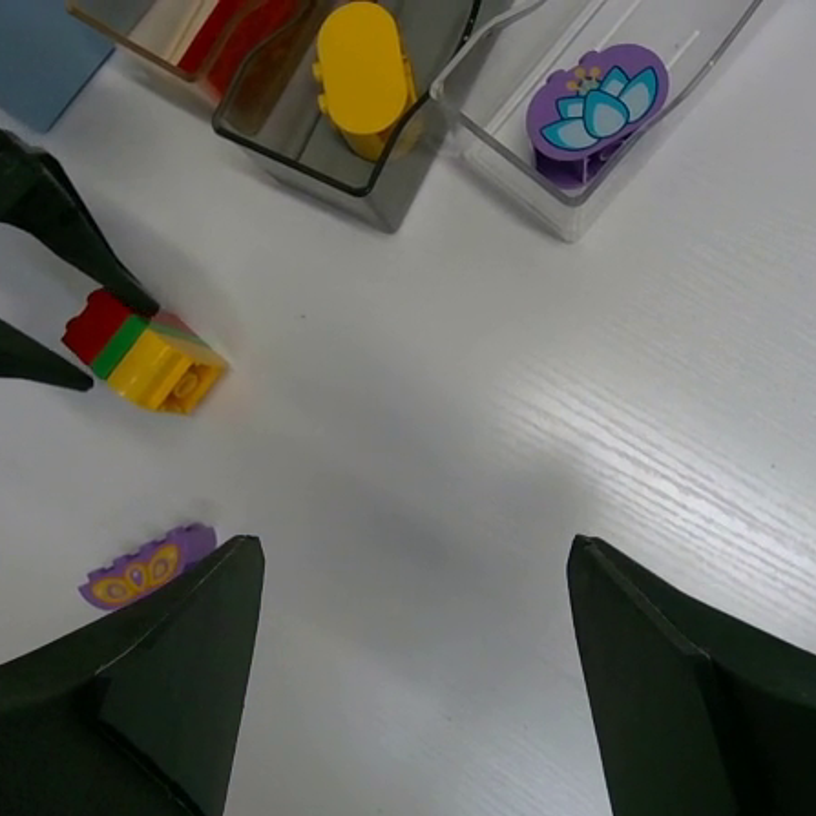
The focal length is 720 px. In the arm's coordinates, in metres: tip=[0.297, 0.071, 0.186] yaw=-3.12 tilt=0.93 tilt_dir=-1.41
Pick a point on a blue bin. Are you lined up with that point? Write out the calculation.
Blue bin: at (4, 52)
Going straight down, the gripper lands at: (495, 515)
Gap right in the image ≈ -0.226 m
Gap up in the image ≈ 0.224 m
Image right, in the arm's axes = (cos(yaw), sin(yaw)) = (cos(-3.12), sin(-3.12)) = (-1.000, -0.022)
Image up, in the arm's axes = (-sin(yaw), cos(yaw)) = (0.022, -1.000)
Move = gap right * image right + gap up * image up = -0.226 * (-1.000, -0.022) + 0.224 * (0.022, -1.000) = (0.231, -0.219) m
New position = tip + move = (0.297, 0.071) + (0.231, -0.219) = (0.528, -0.148) m
Distance to move = sqrt(0.231^2 + (-0.219)^2) = 0.318 m
Lined up (within 0.02 m)? 0.318 >= 0.02, so no
